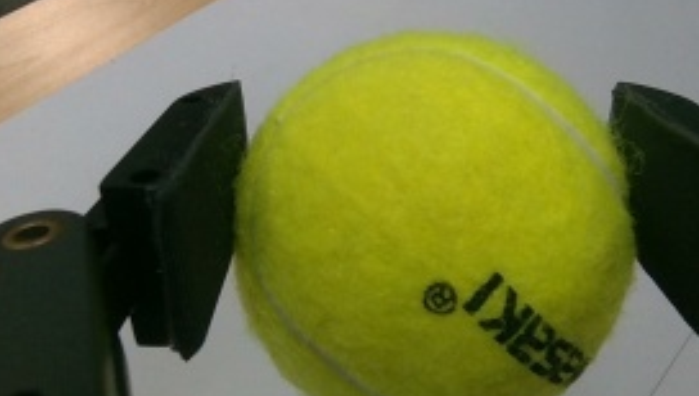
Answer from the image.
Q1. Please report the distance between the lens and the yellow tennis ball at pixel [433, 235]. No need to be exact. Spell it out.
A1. seven centimetres

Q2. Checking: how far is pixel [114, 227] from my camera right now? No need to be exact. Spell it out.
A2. seven centimetres

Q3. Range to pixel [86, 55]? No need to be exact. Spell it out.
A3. thirty-four centimetres

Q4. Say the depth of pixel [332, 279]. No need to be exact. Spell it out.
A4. seven centimetres

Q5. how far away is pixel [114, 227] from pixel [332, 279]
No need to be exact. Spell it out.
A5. three centimetres

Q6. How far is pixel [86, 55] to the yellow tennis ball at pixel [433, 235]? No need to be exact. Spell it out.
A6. thirty-four centimetres

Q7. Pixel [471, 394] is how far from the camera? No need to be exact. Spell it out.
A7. seven centimetres

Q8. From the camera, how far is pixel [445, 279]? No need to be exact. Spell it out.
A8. seven centimetres

